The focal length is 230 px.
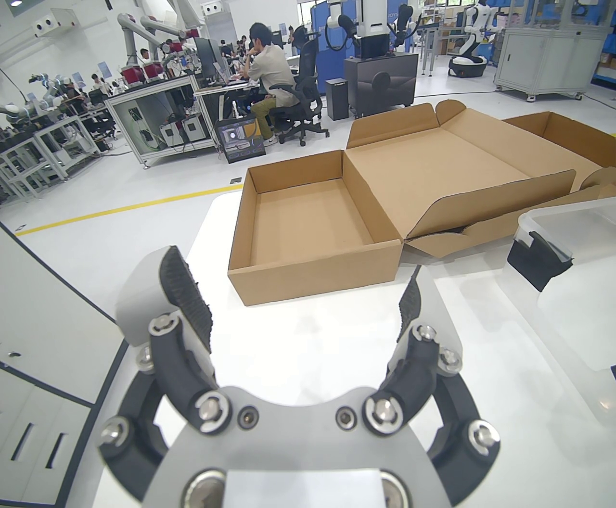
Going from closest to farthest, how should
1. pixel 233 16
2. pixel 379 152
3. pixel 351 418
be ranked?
pixel 351 418 < pixel 379 152 < pixel 233 16

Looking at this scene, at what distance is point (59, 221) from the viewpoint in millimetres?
2349

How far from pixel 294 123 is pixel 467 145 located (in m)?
2.982

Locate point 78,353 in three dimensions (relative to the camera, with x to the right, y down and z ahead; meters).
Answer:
(-0.814, 0.359, 0.795)

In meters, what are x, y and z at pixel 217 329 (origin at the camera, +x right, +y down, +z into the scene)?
(-0.105, 0.094, 0.296)

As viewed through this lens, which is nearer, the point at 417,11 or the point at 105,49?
the point at 417,11

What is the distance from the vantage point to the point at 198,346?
0.082 meters

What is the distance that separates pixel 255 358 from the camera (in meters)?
0.261

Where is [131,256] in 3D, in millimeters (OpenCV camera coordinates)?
(-1253, -2, 1680)

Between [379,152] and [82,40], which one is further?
[82,40]

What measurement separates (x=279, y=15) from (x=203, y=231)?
5666 millimetres

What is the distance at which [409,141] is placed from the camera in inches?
17.45

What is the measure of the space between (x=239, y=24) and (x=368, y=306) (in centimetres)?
595.1

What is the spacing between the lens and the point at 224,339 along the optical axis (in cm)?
28.3

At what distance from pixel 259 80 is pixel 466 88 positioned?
3.427 m

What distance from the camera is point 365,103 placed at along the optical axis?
9.573ft

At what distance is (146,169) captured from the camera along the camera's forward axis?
299.8 cm

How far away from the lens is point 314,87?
2.681 meters

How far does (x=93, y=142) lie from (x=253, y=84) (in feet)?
11.241

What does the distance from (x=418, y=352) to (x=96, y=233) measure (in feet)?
8.945

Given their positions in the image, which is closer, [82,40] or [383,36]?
[383,36]

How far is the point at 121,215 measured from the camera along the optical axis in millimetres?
2172

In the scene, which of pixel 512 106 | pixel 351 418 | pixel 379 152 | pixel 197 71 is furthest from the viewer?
pixel 512 106
